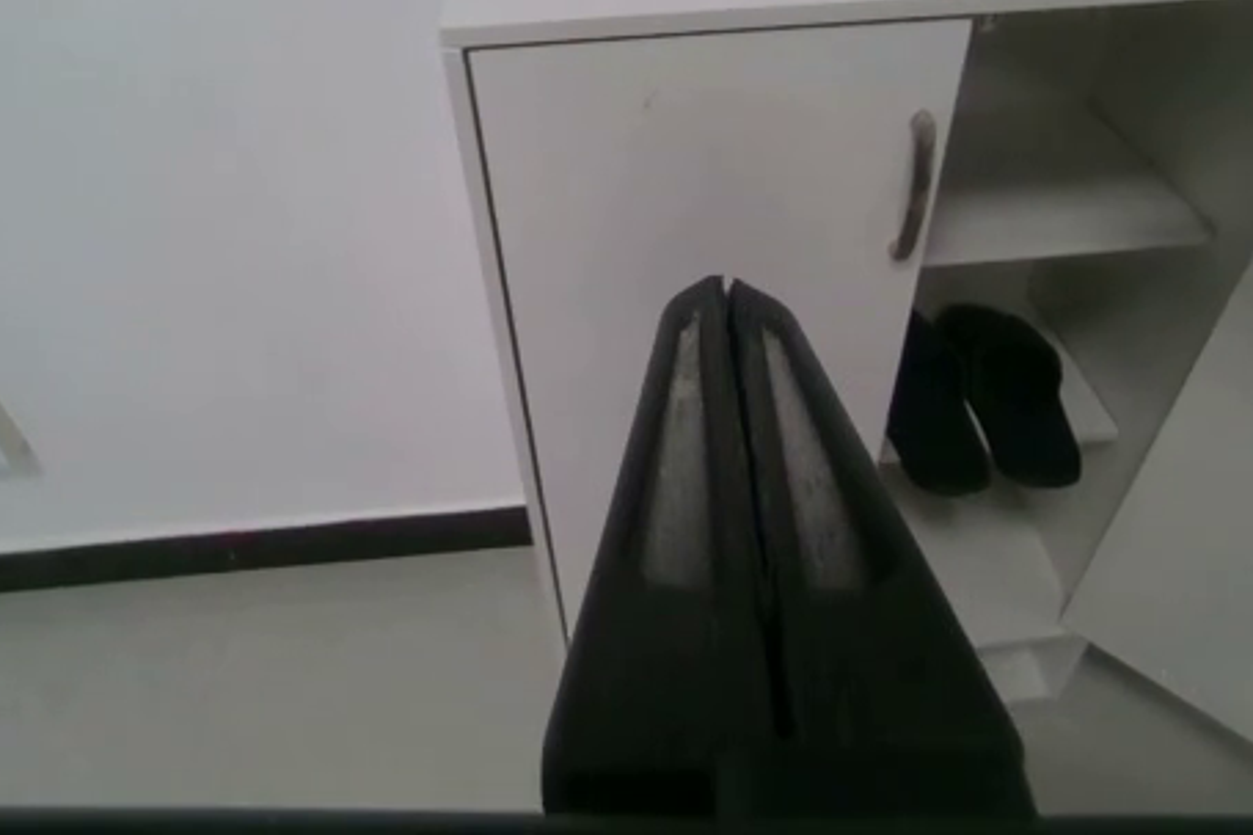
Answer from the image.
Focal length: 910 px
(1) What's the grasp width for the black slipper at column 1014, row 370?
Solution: Around 8.1 cm, I'd say.
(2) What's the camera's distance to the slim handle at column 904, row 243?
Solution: It's 48.8 cm away.
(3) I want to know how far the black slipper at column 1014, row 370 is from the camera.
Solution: 76.7 cm or so.
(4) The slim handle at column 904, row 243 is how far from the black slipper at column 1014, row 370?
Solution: approx 33.5 cm
